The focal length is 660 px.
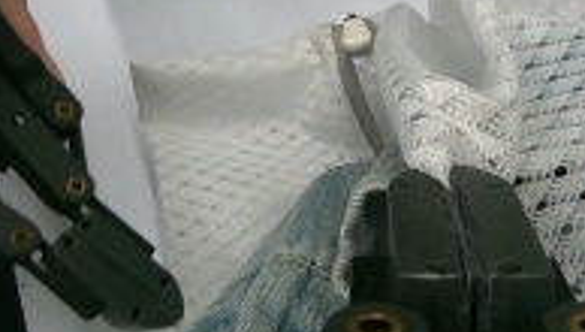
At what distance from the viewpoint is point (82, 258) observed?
192 mm

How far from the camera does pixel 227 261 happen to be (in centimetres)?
23.3

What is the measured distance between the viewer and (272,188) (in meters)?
0.242

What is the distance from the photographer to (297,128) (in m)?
0.251

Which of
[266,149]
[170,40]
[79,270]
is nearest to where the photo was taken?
[79,270]

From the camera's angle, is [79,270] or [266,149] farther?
[266,149]

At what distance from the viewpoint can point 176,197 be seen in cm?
24.8

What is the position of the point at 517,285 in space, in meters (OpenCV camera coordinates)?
(0.027, 0.014, 0.076)

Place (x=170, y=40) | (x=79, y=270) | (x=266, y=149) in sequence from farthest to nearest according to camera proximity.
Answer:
1. (x=170, y=40)
2. (x=266, y=149)
3. (x=79, y=270)

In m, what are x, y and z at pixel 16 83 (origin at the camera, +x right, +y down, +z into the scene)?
(-0.075, -0.023, 0.193)

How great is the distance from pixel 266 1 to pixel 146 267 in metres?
0.156

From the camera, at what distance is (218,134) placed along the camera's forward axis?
0.257m

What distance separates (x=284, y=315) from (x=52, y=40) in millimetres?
221

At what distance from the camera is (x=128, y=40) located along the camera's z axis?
310 mm

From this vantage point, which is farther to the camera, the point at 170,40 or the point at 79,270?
the point at 170,40

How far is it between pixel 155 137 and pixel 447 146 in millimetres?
159

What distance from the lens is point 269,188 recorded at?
0.242 metres

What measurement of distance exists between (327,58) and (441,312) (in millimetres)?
172

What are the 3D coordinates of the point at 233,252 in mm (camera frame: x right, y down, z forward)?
(-20, 30, 234)

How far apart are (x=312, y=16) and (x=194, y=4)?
0.184ft

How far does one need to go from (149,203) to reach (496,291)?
0.199 m

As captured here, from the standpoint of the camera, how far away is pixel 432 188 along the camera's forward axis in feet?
0.347
